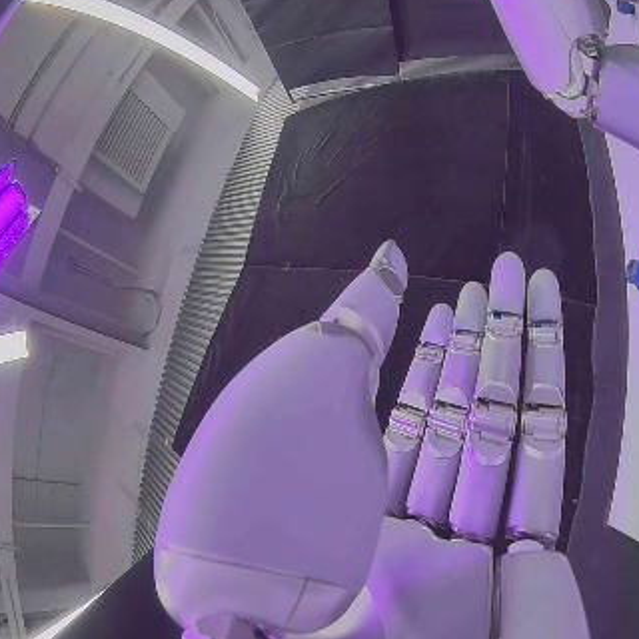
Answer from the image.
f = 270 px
Between pixel (110, 336) and pixel (190, 184), which is at greater depth? Return JSON.
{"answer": "pixel (190, 184)"}
What's the as-the-crow-flies distance from pixel (198, 202) to pixel (110, 336) in m? Return JSON.
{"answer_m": 0.91}
Which is closer to where the photo was taken from, pixel (188, 356) or pixel (198, 202)? Return JSON.
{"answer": "pixel (188, 356)"}
How far would I have to move to get from pixel (190, 184) to pixel (166, 220) in a straight line in m? Return JSON.
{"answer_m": 0.27}
Ranking pixel (552, 162) and pixel (166, 220) by distance from the camera, which comes out farther? Return JSON.
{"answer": "pixel (166, 220)"}
What's the depth to pixel (282, 276) in m? Return JSON.
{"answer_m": 1.08}
